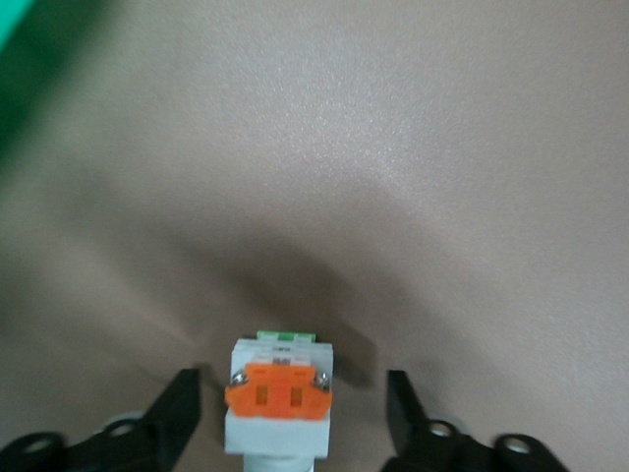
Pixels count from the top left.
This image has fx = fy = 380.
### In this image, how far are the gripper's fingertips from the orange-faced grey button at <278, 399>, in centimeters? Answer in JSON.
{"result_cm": 2.5}

